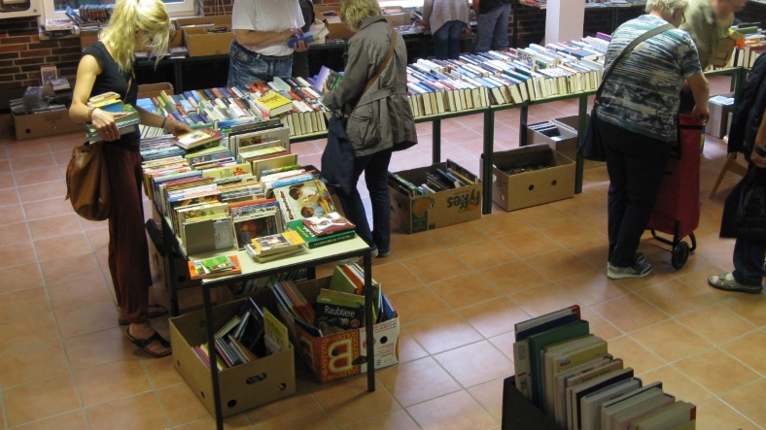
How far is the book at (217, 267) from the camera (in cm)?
378.9
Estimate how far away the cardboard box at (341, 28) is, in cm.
871.1
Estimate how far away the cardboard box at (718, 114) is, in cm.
760.9
